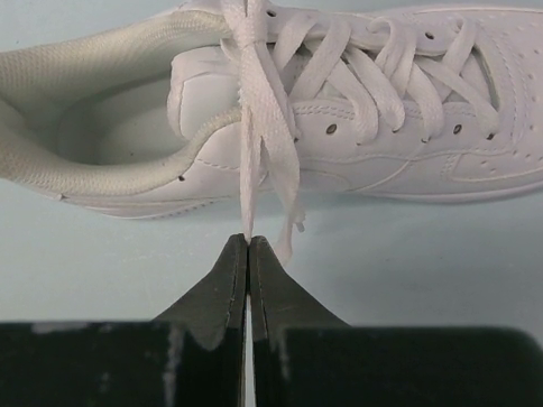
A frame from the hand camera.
Query: At what distance from the camera does the tongue appear in centimeters? (Use "skip" if it's out of view.)
Result: 14.3cm
